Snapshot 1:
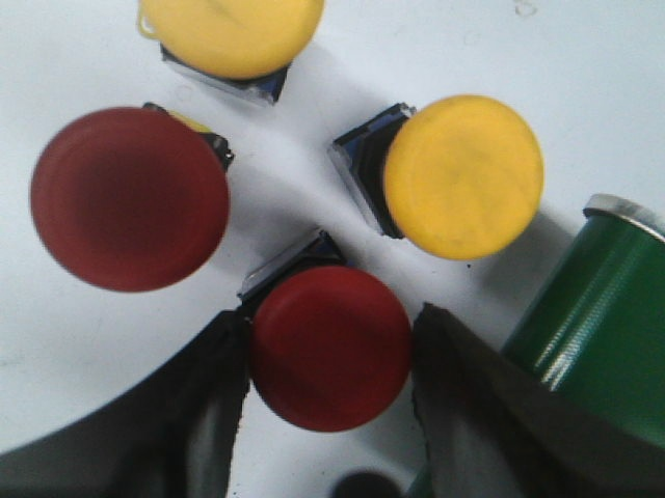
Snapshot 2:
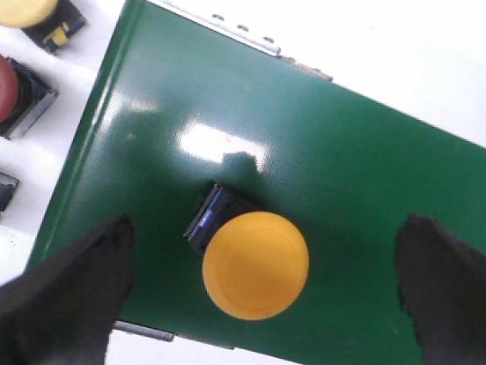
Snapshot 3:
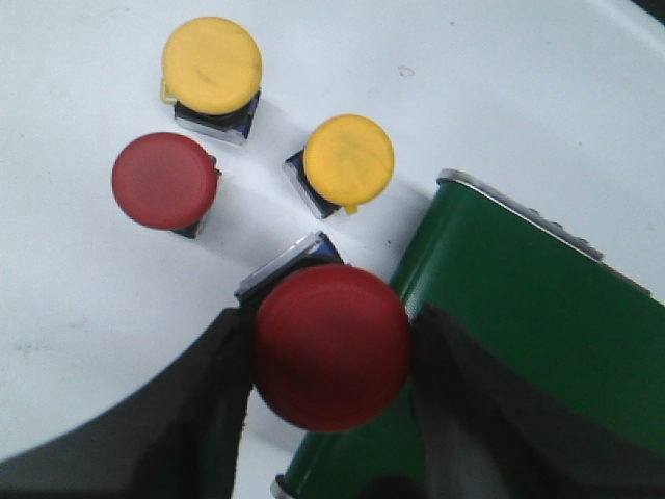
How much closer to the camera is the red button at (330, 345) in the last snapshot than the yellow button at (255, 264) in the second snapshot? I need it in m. 0.054 m
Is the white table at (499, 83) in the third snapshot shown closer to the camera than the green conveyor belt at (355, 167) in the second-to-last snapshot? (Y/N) N
